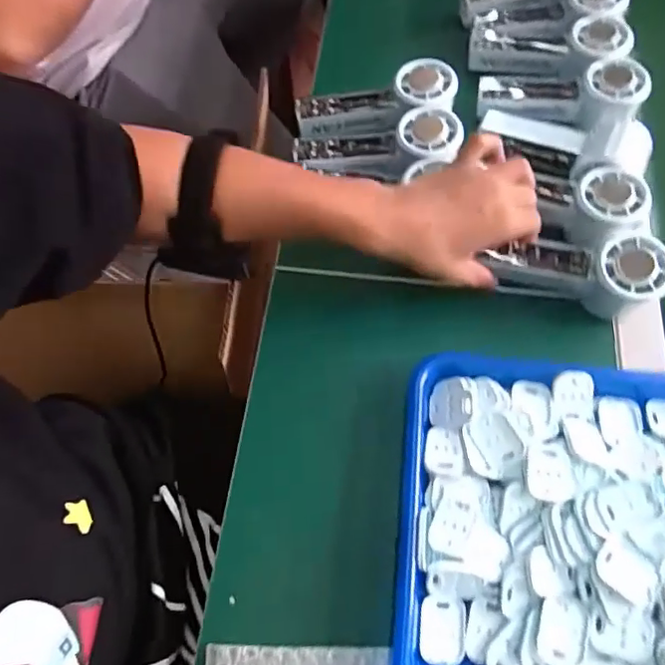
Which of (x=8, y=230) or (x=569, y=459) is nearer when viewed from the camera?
(x=8, y=230)

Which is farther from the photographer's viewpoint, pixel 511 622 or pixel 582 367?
pixel 582 367

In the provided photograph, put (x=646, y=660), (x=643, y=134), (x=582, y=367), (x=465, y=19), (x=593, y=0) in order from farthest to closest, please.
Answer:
(x=465, y=19) → (x=593, y=0) → (x=643, y=134) → (x=582, y=367) → (x=646, y=660)

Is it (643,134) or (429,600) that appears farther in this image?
(643,134)

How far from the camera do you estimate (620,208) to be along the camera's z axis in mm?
435

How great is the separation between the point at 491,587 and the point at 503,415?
11.8 centimetres

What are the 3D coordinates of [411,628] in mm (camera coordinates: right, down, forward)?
(54, 199, 374)

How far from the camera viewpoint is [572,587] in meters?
0.366

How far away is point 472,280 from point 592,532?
0.646 ft

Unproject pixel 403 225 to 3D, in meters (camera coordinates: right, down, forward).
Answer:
(0.050, -0.074, 0.382)

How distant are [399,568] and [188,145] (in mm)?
327

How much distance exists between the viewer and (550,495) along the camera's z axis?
1.244 ft

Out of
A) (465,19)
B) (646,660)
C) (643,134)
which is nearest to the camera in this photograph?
(646,660)

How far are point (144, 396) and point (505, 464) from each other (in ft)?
1.115

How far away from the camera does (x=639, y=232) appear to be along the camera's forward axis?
42.7 cm

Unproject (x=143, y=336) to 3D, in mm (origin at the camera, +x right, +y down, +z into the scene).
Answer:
(-177, 4, 530)

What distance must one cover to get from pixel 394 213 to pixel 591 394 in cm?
20.5

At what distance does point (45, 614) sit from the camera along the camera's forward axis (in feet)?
1.122

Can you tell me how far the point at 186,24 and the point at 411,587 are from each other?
1.060m

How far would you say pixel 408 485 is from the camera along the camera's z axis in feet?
1.334

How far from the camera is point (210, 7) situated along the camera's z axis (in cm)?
105.1

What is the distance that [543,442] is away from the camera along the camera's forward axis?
1.302 feet

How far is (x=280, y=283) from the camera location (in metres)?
0.509
